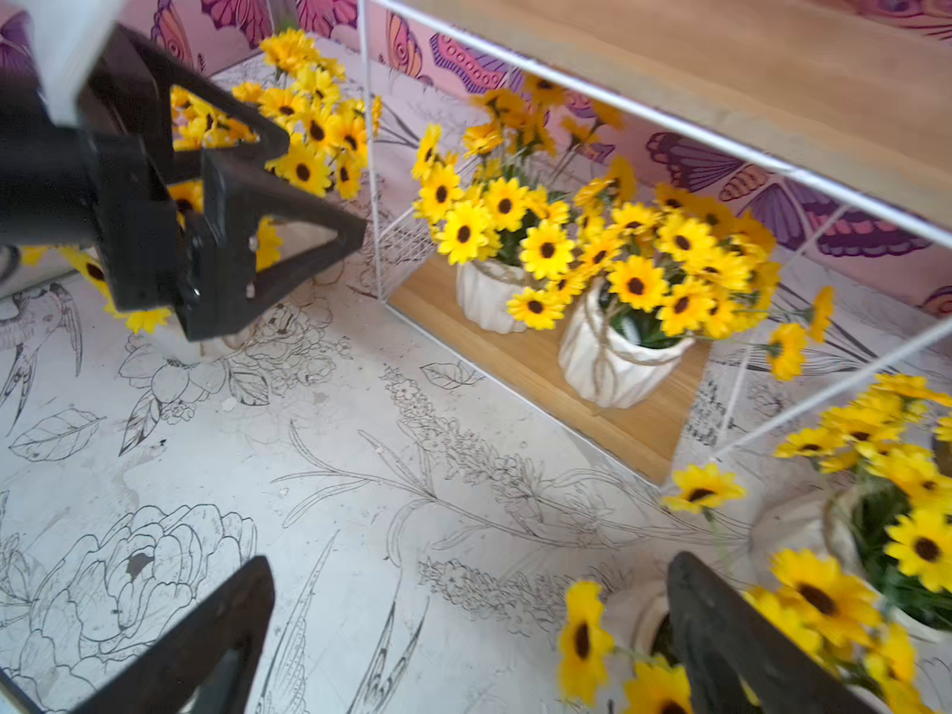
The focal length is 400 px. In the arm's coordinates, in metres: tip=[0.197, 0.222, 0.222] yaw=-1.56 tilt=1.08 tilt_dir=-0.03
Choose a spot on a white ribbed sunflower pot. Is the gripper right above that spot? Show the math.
White ribbed sunflower pot: pixel (613, 370)
Going straight down, the gripper lands at: (446, 626)
Error right in the picture ≈ 0.125 m
Error up in the picture ≈ 0.160 m
Picture right, in the arm's axes = (cos(yaw), sin(yaw)) = (cos(-1.56), sin(-1.56)) = (0.011, -1.000)
Picture up, in the arm's axes = (-sin(yaw), cos(yaw)) = (1.000, 0.011)
Move = error right · picture right + error up · picture up = 0.125 · (0.011, -1.000) + 0.160 · (1.000, 0.011) = (0.161, -0.123) m
New position = tip + move = (0.197, 0.222) + (0.161, -0.123) = (0.358, 0.099) m
Length of the move = √(0.161² + (-0.123)²) = 0.203 m
Lined up (within 0.02 m)? 0.203 ≥ 0.02, so no
